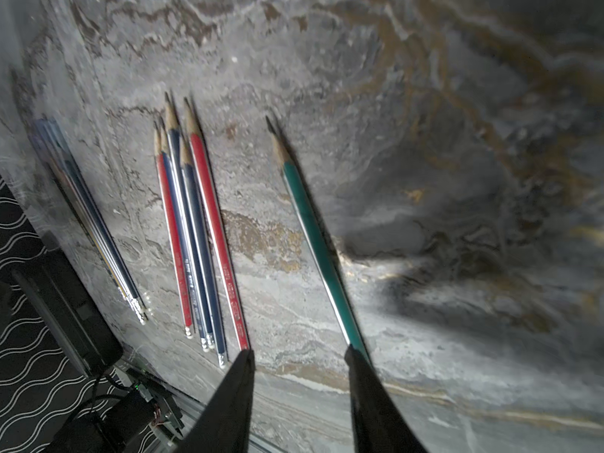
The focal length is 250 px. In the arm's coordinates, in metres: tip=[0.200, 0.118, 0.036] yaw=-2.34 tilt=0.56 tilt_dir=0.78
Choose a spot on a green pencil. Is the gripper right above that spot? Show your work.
Green pencil: at (313, 235)
Spot straight below the gripper: (339, 314)
Error right in the image ≈ -0.014 m
Error up in the image ≈ 0.035 m
Image right, in the arm's axes = (cos(yaw), sin(yaw)) = (cos(-2.34), sin(-2.34)) = (-0.696, -0.718)
Image up, in the arm's axes = (-sin(yaw), cos(yaw)) = (0.718, -0.696)
Move = error right × image right + error up × image up = -0.014 × (-0.696, -0.718) + 0.035 × (0.718, -0.696) = (0.035, -0.014) m
Target = tip + move = (0.200, 0.118) + (0.035, -0.014) = (0.235, 0.104) m
Distance to move = √(0.035² + (-0.014)²) = 0.038 m
Lined up (within 0.02 m)? 0.038 ≥ 0.02, so no
